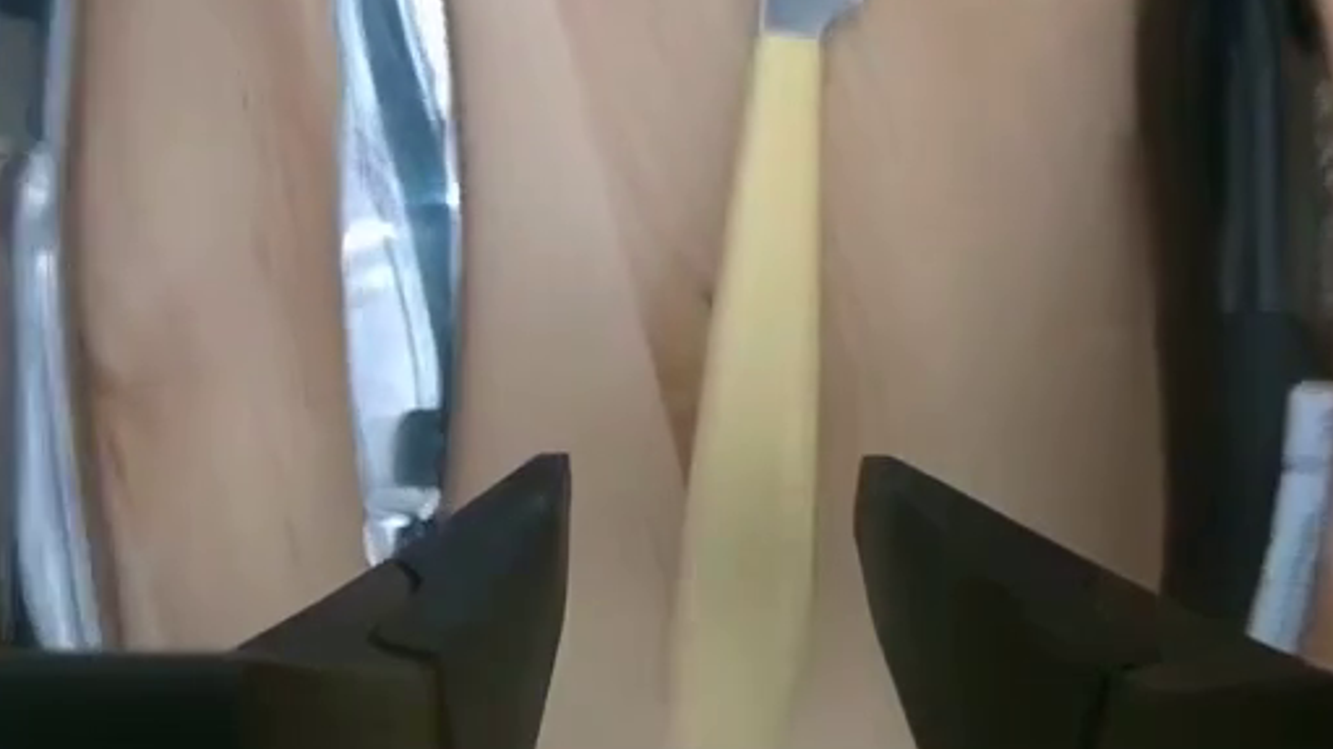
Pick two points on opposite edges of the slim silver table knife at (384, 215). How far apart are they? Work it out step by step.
Physical size ≈ 1.9 cm
Edges: (339, 217), (457, 212)
Apparent size = sqrt((457 - 339)^2 + (217 - 212)^2) = 118 px
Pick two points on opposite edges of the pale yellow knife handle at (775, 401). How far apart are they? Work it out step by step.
Physical size ≈ 1.8 cm
Edges: (701, 394), (818, 405)
Apparent size = sqrt((818 - 701)^2 + (405 - 394)^2) = 118 px
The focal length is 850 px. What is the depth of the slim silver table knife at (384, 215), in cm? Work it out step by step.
Distance = focal length * physical size / apparent size = 850 * 1.9 / 118 = 13.7 cm
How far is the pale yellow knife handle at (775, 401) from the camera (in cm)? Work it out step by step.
Distance = focal length * physical size / apparent size = 850 * 1.8 / 118 = 13.0 cm
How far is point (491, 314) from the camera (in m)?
0.14
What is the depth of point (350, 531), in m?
0.14
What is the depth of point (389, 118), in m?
0.13
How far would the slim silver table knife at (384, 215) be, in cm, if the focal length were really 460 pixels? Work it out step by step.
Distance = focal length * physical size / apparent size = 460 * 1.9 / 118 = 7.4 cm
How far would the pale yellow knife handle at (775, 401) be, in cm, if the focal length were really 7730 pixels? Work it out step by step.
Distance = focal length * physical size / apparent size = 7730 * 1.8 / 118 = 117.9 cm
